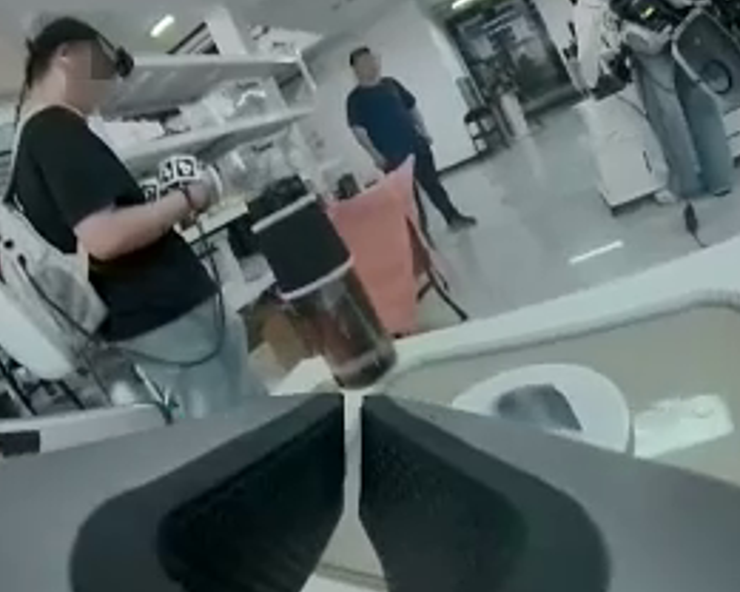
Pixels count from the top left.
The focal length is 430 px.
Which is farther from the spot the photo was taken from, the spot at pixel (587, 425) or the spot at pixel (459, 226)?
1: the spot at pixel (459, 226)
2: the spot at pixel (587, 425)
1: the spot at pixel (459, 226)
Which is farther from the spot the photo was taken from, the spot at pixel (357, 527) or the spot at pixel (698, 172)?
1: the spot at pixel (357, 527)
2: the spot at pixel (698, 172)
2: the spot at pixel (698, 172)
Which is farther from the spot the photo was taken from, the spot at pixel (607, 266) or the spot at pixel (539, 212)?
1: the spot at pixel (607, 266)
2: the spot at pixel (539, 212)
2: the spot at pixel (539, 212)
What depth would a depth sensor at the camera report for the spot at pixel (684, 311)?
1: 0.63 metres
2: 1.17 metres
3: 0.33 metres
3: 0.33 metres
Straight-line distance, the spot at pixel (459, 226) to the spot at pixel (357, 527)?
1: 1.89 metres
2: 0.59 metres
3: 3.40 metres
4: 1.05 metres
3: 3.40 metres
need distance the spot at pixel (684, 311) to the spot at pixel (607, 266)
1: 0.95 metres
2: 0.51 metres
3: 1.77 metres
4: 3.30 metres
3: 1.77 metres
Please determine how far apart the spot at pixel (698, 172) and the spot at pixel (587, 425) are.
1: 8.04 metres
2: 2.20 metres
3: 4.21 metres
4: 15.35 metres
2: 2.20 metres
